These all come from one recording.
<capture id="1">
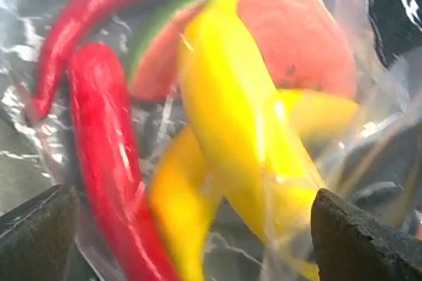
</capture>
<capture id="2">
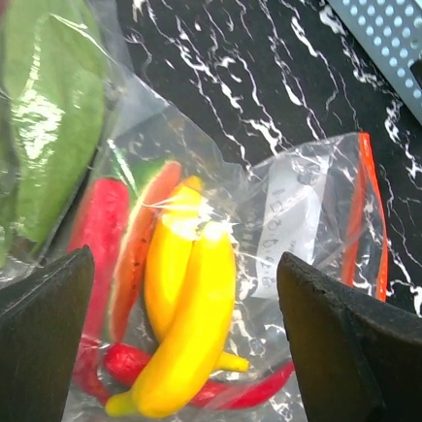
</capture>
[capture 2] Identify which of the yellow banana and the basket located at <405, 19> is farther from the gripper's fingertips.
The basket

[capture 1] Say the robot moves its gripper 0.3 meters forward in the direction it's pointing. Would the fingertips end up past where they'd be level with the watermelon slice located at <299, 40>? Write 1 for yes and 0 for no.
1

